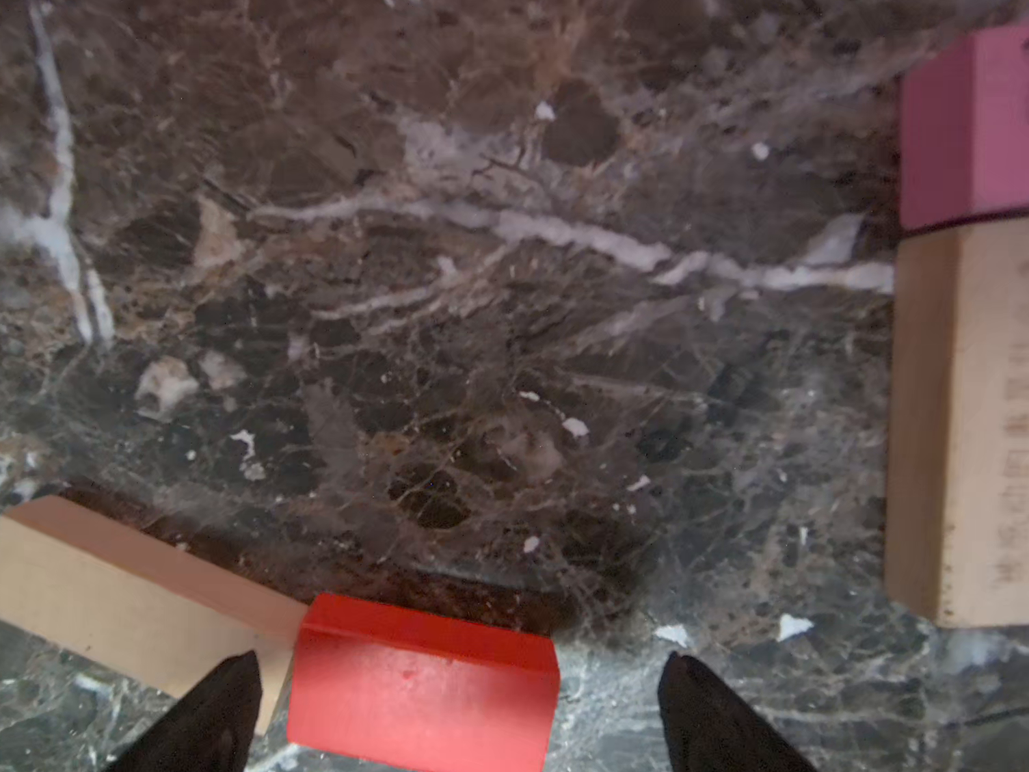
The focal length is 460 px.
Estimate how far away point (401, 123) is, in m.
0.102
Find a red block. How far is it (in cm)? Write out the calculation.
Location: (418, 690)
Edges: (294, 666), (552, 719)
Apparent size = sqrt((552 - 294)**2 + (719 - 666)**2) = 263 px
Physical size ~ 6.0 cm
Distance from the camera = focal length * physical size / apparent size = 460 * 6.0 / 263 = 10.5 cm
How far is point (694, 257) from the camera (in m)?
0.102
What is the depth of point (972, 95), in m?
0.082
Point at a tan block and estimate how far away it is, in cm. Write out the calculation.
Location: (997, 286)
Edges: (985, 625), (1001, 221)
Apparent size = sqrt((1001 - 985)**2 + (625 - 221)**2) = 404 px
Physical size ~ 7.5 cm
Distance from the camera = focal length * physical size / apparent size = 460 * 7.5 / 404 = 8.5 cm
